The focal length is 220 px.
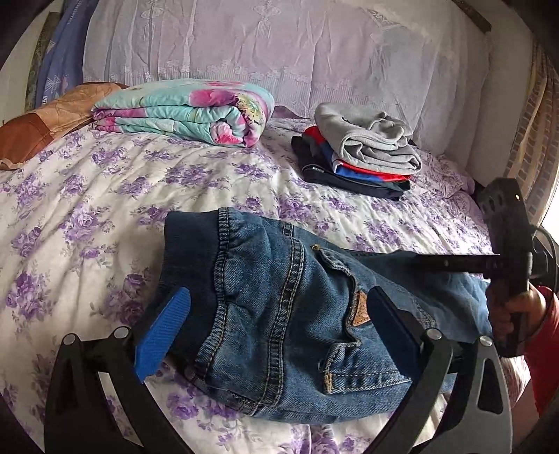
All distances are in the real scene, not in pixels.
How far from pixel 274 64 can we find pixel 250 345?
2.740 ft

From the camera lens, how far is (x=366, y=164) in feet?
1.245

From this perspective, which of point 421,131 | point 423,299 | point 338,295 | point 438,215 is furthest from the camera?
point 421,131

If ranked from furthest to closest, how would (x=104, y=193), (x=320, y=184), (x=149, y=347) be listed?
(x=320, y=184) > (x=104, y=193) > (x=149, y=347)

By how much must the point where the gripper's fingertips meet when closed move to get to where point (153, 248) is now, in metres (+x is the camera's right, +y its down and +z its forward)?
(-0.103, -0.019, 0.027)

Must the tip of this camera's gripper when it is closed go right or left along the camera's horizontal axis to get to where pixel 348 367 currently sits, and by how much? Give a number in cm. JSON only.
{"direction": "right", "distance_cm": 3.8}

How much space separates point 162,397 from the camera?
72mm

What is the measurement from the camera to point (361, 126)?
420 mm

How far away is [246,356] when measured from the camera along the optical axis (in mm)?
91

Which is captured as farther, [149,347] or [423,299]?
[423,299]

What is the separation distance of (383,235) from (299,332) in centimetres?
25.1

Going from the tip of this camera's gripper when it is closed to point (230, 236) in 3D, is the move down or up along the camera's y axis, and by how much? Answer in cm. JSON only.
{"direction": "up", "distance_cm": 3.0}

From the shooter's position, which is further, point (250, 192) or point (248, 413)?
point (250, 192)

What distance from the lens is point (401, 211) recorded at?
406mm

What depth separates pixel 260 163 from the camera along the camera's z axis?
0.346 metres

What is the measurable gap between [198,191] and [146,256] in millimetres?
113

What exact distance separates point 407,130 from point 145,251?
1.785ft

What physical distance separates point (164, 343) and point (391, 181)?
489 millimetres

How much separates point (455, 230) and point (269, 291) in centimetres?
59.7

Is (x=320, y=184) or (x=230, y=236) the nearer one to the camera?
(x=230, y=236)

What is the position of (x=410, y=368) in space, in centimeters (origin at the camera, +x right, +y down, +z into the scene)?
(5.0, 5.2, 5.6)

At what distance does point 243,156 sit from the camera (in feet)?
1.153

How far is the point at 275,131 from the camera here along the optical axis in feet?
2.010

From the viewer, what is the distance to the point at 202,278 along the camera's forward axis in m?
0.113

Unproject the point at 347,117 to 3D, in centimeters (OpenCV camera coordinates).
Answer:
(16.2, -26.3, 43.7)

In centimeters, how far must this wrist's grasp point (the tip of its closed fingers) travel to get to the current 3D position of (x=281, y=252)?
2.1

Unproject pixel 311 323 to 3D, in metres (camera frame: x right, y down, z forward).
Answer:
(0.019, 0.054, 0.113)
